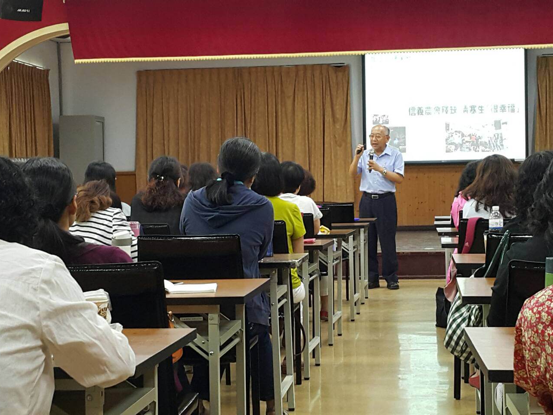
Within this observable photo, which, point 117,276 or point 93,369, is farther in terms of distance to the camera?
point 117,276

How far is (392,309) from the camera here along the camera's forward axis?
6047mm

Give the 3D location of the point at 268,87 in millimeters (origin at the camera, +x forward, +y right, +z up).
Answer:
(11185, -117, 1753)

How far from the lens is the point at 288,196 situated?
16.6 feet

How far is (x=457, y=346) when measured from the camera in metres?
2.64

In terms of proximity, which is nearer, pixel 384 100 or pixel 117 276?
pixel 117 276

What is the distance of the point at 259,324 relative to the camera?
3.20 metres

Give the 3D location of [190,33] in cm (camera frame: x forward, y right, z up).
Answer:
(682, -76, 155)

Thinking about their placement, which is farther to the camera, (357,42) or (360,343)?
(357,42)

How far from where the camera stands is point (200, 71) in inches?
446

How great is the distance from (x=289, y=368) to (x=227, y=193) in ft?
3.08

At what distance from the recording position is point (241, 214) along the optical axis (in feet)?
10.7

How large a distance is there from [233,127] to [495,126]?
376 cm

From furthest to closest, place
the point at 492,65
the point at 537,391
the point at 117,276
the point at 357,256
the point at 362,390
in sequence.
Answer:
the point at 492,65 > the point at 357,256 > the point at 362,390 > the point at 117,276 > the point at 537,391

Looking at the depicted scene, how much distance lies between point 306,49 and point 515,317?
4.97 metres

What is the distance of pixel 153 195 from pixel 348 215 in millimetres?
2491

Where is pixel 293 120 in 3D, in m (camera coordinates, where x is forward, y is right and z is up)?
(11.15, 0.25, 1.27)

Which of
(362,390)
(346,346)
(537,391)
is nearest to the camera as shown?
(537,391)

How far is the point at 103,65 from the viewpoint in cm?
1150

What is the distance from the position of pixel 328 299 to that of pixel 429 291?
7.18 feet

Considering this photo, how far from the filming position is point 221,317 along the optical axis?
2902mm

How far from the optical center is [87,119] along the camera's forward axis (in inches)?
432

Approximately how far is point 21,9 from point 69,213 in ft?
16.2
